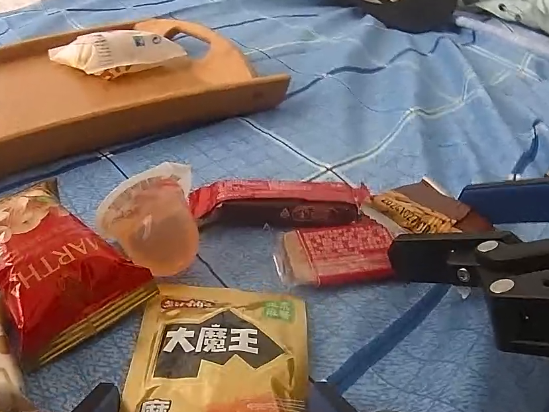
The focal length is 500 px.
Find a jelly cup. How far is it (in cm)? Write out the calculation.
Location: (153, 228)
Opposite edges: (140, 173), (152, 273)
Span in the image = √((152 − 140)² + (273 − 173)²) = 101 px
Physical span ≈ 4.4 cm
Distance = focal length × physical span / span in the image = 500 × 4.4 / 101 = 21.8 cm
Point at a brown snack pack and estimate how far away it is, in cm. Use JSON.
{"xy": [424, 208], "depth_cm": 18.7}
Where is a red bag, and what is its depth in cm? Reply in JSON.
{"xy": [61, 274], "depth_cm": 18.0}
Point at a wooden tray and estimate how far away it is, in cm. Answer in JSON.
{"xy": [153, 108], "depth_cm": 31.8}
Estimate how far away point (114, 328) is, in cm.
19.3
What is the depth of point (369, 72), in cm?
43.2
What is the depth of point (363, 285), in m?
0.212
